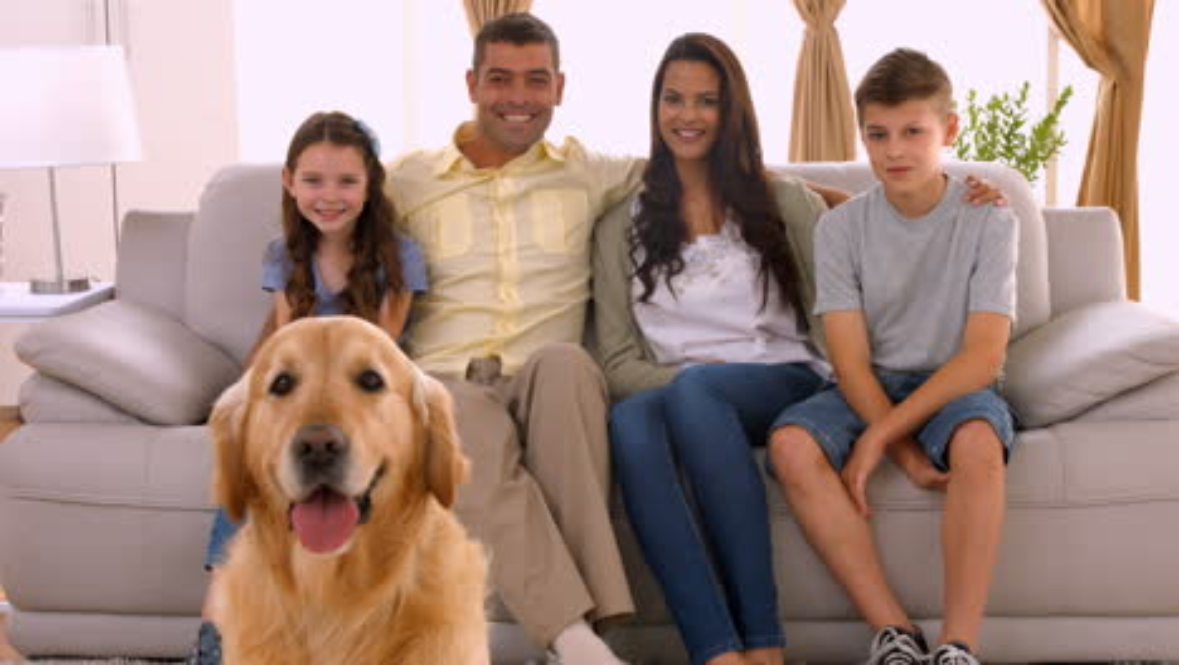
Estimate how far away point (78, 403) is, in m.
2.637
